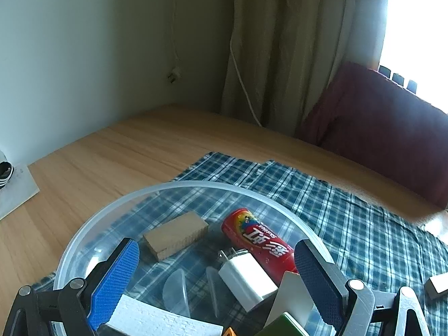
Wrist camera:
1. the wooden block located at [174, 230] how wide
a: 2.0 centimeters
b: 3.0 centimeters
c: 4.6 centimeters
b
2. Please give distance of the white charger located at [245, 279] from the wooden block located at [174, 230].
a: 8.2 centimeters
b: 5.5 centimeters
a
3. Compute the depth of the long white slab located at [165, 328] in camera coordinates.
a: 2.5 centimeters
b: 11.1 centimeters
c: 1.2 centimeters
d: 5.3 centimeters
b
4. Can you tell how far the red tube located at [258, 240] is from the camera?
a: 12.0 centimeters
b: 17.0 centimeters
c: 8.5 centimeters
b
